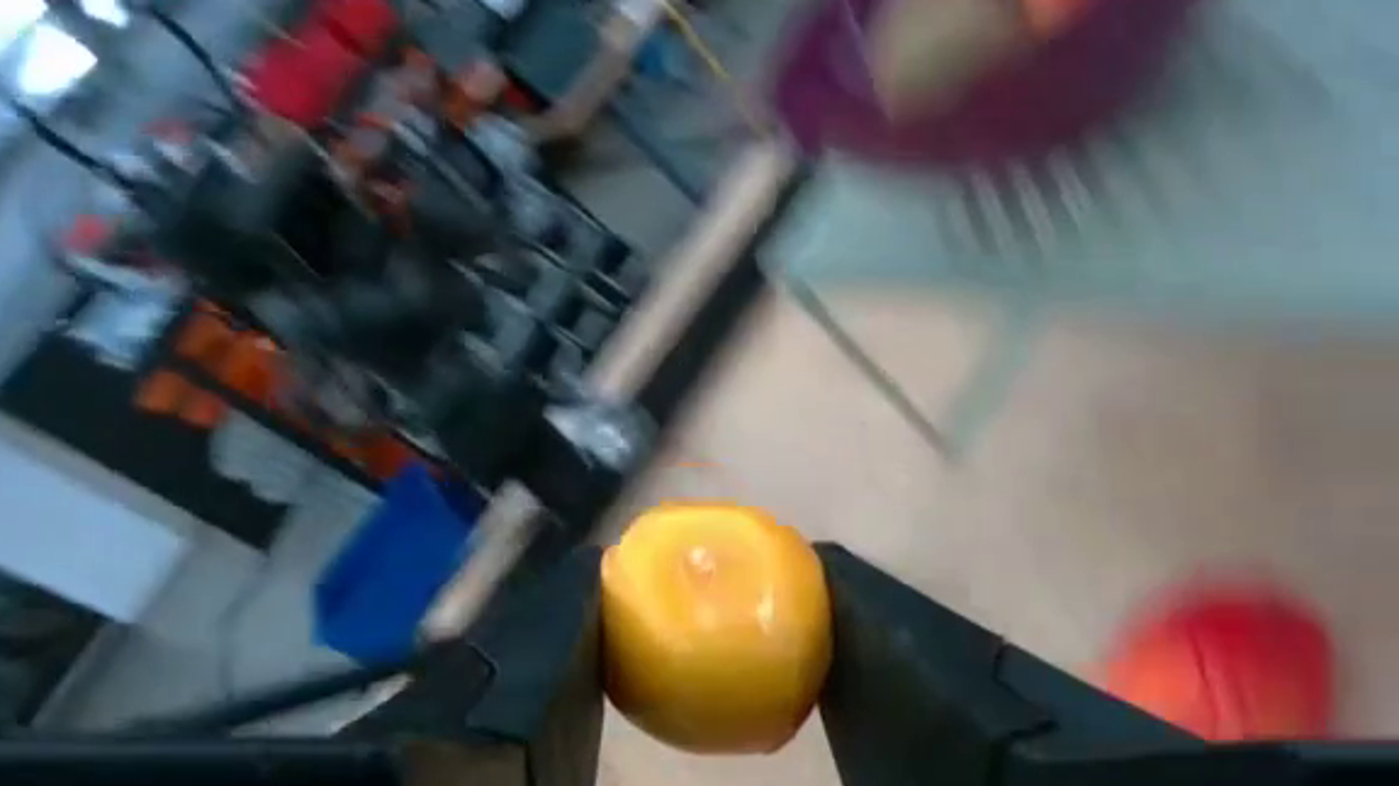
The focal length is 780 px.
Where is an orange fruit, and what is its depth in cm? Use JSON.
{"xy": [714, 580], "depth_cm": 9.6}
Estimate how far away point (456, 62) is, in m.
2.158
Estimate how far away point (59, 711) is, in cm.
485.4
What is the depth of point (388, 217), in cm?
42.7
